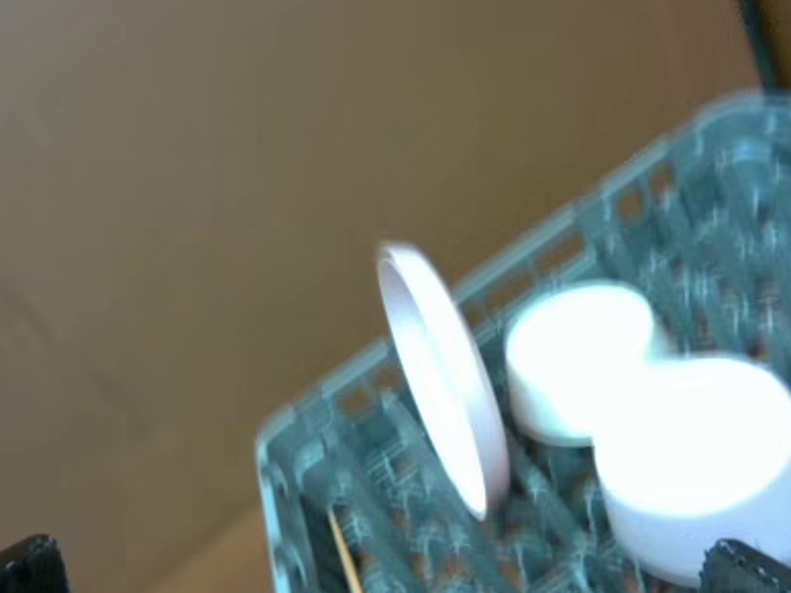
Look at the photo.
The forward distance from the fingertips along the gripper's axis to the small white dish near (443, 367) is 0.249 m.
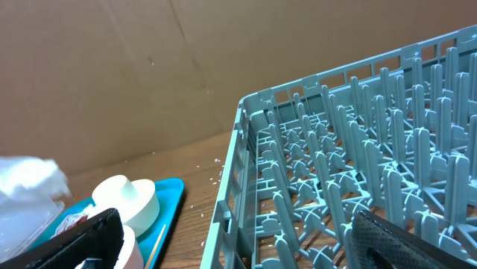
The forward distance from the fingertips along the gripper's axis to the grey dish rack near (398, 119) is 0.217 m.
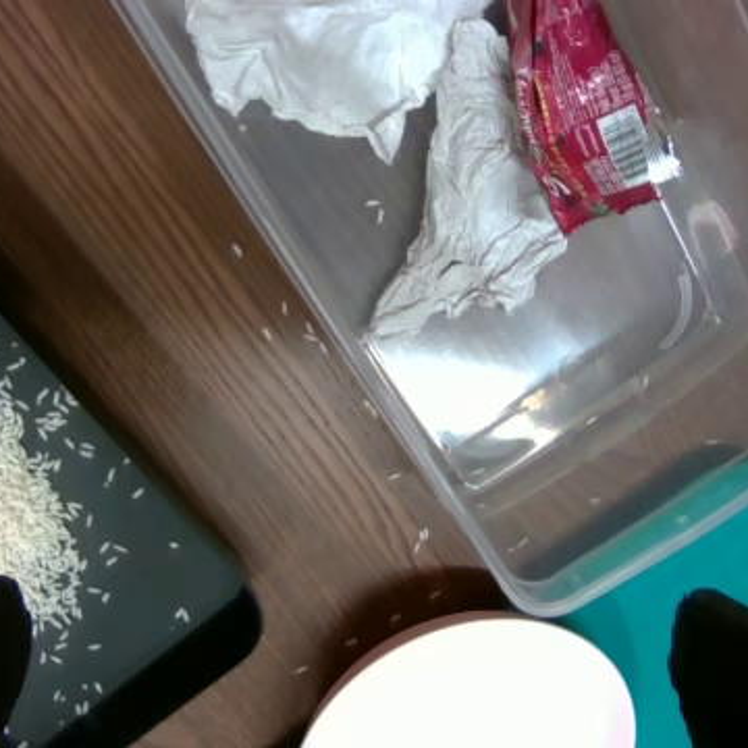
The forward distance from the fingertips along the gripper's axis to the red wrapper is 0.231 m.
